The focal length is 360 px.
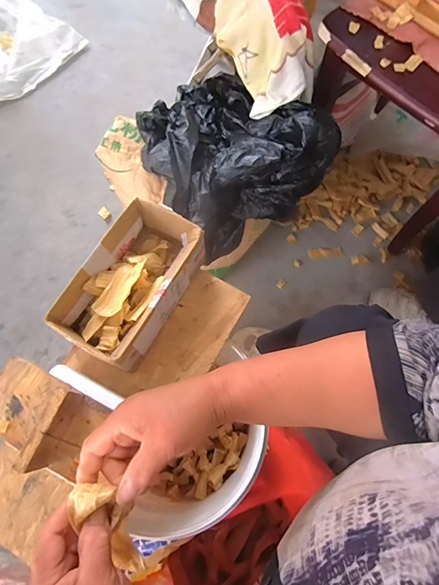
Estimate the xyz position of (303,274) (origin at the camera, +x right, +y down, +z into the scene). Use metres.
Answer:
(0.227, -0.049, 0.979)

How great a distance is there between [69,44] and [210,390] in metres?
1.403

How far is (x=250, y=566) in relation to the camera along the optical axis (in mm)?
684

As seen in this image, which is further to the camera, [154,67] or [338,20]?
[154,67]

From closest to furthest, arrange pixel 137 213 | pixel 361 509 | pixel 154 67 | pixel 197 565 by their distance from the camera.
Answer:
pixel 361 509 < pixel 137 213 < pixel 197 565 < pixel 154 67

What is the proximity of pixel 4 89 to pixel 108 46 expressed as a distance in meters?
0.391

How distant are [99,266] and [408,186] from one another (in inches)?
37.73

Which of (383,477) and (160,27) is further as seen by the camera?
(160,27)

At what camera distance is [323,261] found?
3.258ft

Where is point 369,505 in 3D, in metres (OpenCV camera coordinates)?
(0.107, 0.153, 0.261)

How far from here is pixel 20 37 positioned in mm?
1212

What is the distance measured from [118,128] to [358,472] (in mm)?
738

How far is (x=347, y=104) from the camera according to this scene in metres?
0.950

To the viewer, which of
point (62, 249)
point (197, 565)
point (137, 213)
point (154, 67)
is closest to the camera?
point (137, 213)

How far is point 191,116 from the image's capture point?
75.1 cm

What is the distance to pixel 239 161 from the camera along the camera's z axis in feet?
2.264

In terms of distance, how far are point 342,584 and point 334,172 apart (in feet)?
3.320

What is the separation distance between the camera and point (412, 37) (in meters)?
0.668

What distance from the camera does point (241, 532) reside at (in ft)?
2.311

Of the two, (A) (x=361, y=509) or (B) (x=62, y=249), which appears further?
(B) (x=62, y=249)

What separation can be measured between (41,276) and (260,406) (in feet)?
2.772

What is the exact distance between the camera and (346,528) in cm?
26.1

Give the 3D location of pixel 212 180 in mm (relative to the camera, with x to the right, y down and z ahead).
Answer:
(-14, -217, 702)
